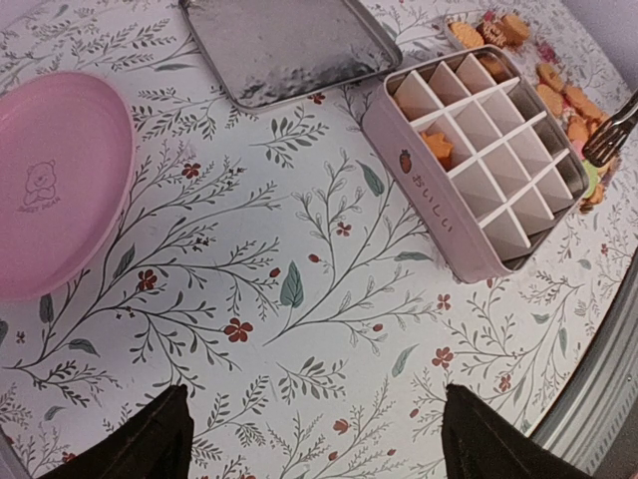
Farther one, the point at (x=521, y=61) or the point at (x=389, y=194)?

point at (x=521, y=61)

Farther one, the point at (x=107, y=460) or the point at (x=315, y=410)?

point at (x=315, y=410)

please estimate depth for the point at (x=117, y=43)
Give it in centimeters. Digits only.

26.4

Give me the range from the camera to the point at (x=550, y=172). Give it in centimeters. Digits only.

26.8

